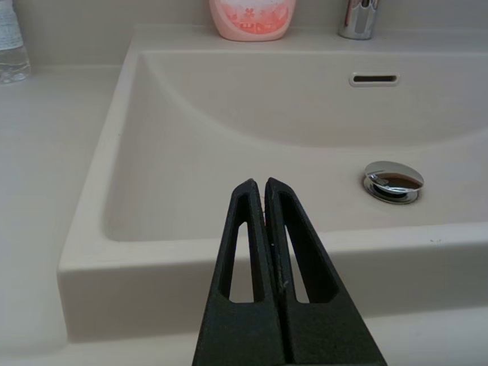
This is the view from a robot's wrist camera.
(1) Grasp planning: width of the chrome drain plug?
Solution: 6.2 centimeters
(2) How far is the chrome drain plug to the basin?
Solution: 16.3 centimeters
